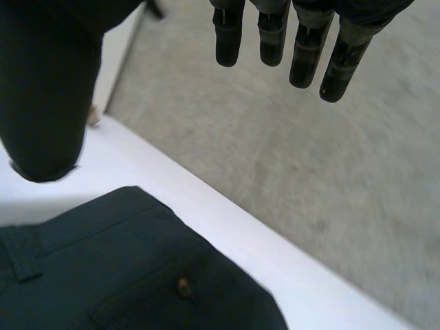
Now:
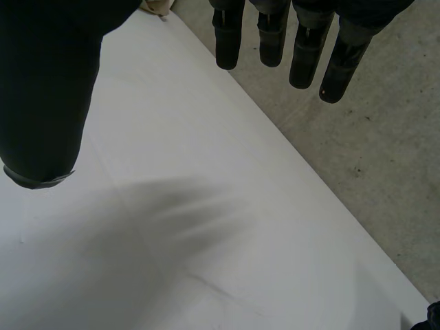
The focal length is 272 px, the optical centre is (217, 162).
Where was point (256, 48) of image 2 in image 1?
[191, 131]
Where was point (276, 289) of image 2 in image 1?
out of view
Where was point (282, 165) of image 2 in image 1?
[243, 245]
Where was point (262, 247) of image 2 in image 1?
out of view
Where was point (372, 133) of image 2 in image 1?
[321, 183]
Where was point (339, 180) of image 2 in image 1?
[308, 238]
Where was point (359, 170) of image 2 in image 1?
[322, 223]
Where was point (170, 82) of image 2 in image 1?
[100, 195]
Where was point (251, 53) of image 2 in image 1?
[188, 136]
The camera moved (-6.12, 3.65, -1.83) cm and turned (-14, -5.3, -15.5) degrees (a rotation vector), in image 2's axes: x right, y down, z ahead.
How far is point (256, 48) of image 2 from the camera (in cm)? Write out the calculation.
In image 1: (191, 131)
Lens distortion: small
Without the rotation = (191, 131) rotated by (14, 5.3, 15.5) degrees = (234, 58)
Parallax in x = 234 - 256 = -22 px
Pixels from centre = 234 - 217 = 17 px
Depth = (focal length · move right - pixels from centre · move ahead) / parallax = (272 · (-6.12) - 17 · (-1.83)) / (-22) = (-1664.64 - (-31.11)) / (-22) = -1633.53 / (-22) = 74.3 cm
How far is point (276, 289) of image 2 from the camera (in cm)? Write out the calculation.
In image 1: out of view, so can't triangulate
Depth by eye ≈ 27.3 cm
